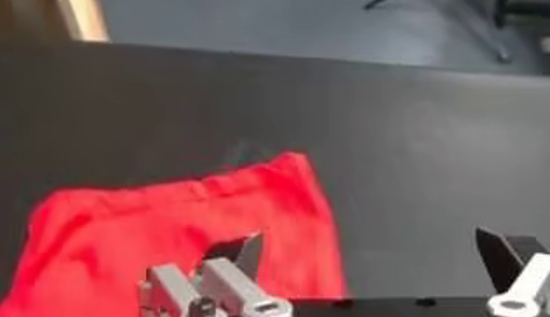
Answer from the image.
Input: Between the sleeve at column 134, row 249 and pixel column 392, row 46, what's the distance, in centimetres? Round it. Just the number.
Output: 185
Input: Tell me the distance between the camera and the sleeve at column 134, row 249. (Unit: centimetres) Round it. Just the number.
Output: 28
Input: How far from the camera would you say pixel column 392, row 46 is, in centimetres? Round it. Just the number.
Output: 201
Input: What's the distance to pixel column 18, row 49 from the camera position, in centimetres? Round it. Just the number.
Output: 45
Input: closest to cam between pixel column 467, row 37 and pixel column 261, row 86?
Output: pixel column 261, row 86
